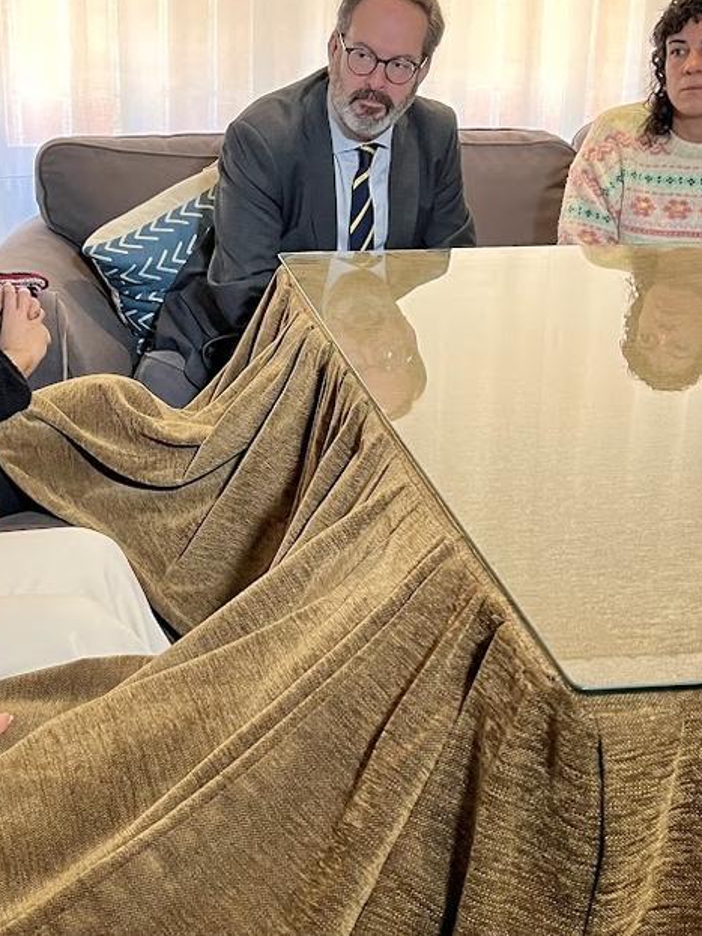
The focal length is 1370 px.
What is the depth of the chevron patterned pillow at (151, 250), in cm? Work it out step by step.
Opposite edges: (82, 253), (219, 173)
Actual size ≈ 32.6 cm
Size in pixels = √((219 − 82)² + (253 − 173)²) = 159 px
Distance = focal length × actual size ÷ size in pixels = 1370 × 32.6 ÷ 159 = 280.9 cm
